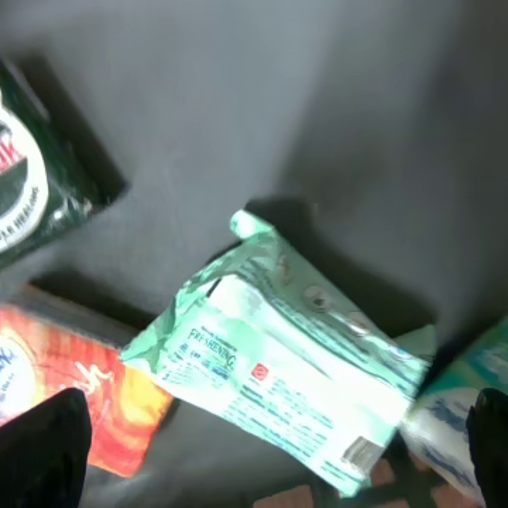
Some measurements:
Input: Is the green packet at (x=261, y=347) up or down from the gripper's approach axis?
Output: down
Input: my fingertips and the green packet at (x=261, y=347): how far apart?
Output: 0.068 m
